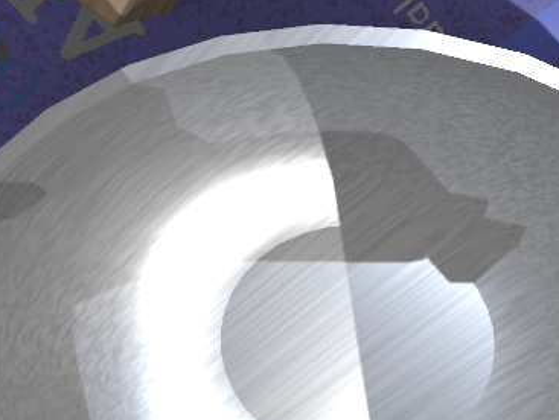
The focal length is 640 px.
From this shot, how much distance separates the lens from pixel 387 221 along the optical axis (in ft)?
0.537

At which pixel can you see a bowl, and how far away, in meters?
(354, 309), 0.175 meters

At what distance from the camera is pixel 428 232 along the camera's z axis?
16.3cm

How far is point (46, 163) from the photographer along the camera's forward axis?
0.425 feet

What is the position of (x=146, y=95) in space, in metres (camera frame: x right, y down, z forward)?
(-0.024, -0.021, 0.121)

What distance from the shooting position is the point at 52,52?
0.165 meters

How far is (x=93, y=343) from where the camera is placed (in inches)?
6.93

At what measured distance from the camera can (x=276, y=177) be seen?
0.160 metres

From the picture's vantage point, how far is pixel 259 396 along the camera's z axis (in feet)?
0.624

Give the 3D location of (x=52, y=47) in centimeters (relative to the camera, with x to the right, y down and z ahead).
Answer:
(-5.6, -4.1, 16.5)

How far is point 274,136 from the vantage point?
147 mm
